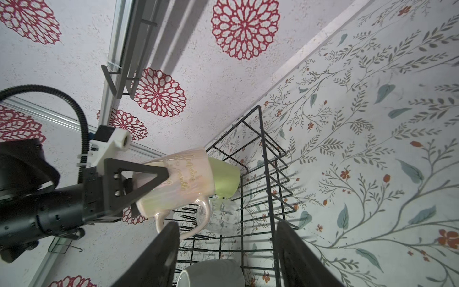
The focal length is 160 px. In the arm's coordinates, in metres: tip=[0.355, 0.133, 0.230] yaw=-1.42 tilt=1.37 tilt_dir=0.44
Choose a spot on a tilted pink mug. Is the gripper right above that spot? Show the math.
Tilted pink mug: at (181, 179)
Going straight down, the gripper lands at: (379, 268)
Error right in the picture ≈ -0.130 m
Error up in the picture ≈ 0.098 m
Picture right, in the arm's axes = (cos(yaw), sin(yaw)) = (cos(-1.42), sin(-1.42)) = (0.150, -0.989)
Picture up, in the arm's axes = (-sin(yaw), cos(yaw)) = (0.989, 0.150)
Move = error right × picture right + error up × picture up = -0.130 × (0.150, -0.989) + 0.098 × (0.989, 0.150) = (0.077, 0.143) m
New position = tip + move = (0.355, 0.133) + (0.077, 0.143) = (0.432, 0.276) m
Distance to move = √(0.077² + 0.143²) = 0.162 m
Lined up (within 0.02 m)? 0.162 ≥ 0.02, so no
